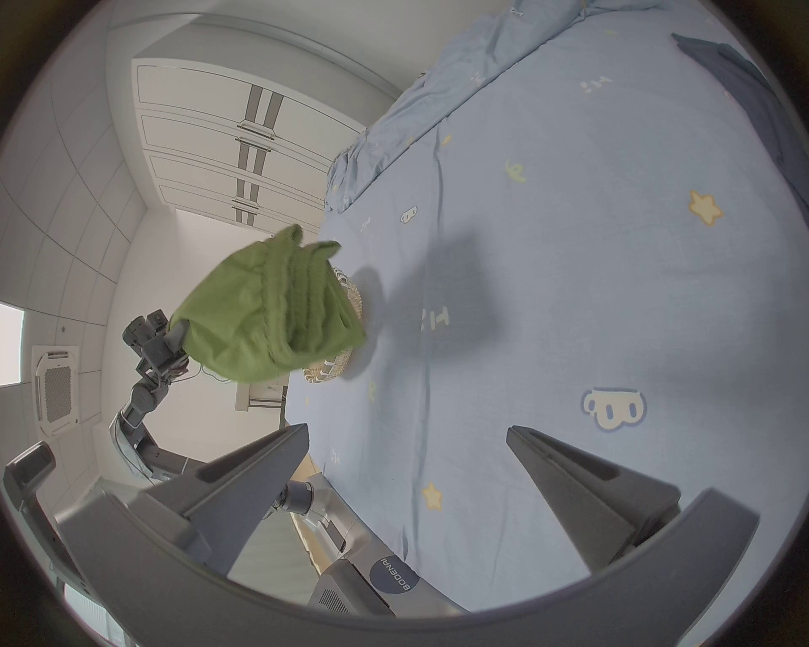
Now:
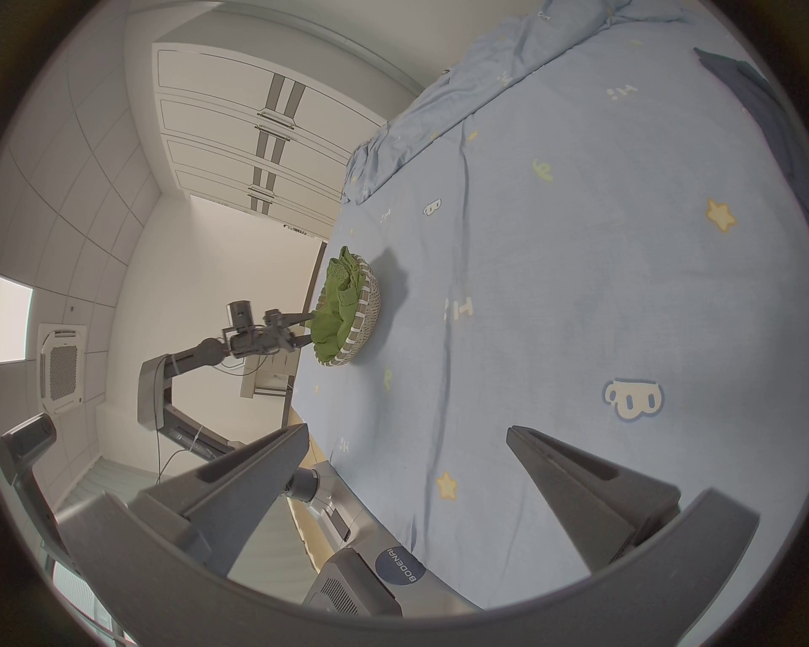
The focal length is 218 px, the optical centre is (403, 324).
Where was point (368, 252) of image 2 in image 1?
[350, 263]
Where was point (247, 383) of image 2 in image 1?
[242, 394]
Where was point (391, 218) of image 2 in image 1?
[370, 227]
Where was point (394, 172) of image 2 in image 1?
[372, 180]
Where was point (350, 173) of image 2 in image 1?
[331, 182]
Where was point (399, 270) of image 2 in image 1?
[379, 279]
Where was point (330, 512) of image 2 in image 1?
[326, 524]
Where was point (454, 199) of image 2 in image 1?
[429, 206]
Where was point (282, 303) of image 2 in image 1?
hidden
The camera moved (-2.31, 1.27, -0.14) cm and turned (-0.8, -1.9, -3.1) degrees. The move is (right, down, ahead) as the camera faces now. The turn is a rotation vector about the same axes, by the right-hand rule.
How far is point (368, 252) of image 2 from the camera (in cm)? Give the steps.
In image 1: (350, 263)
Lens distortion: small
Corrected for the turn = (350, 263) rotated by (0.8, 1.9, 3.1) degrees = (361, 258)
Parallax in x = 361 - 368 = -7 px, too small to triangulate
Depth ≈ 63.6 cm
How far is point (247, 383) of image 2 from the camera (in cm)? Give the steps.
In image 1: (242, 394)
Lens distortion: too large to triangulate
Depth ≈ 242.8 cm
